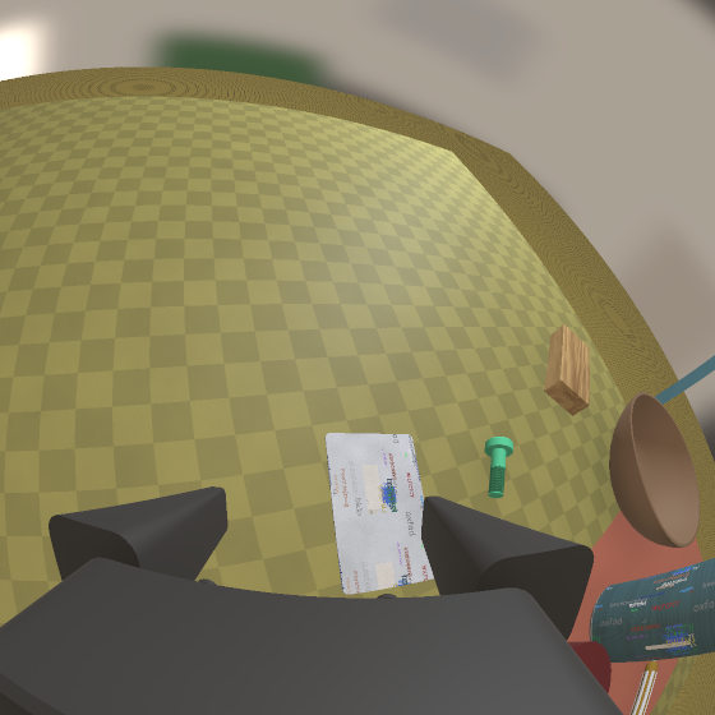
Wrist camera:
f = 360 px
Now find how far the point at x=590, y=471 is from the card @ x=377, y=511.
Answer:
20.7 centimeters
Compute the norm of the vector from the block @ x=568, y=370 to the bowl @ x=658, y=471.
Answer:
17.0 centimeters
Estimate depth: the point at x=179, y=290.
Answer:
20.5 centimeters
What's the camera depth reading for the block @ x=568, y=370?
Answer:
28.4 centimeters
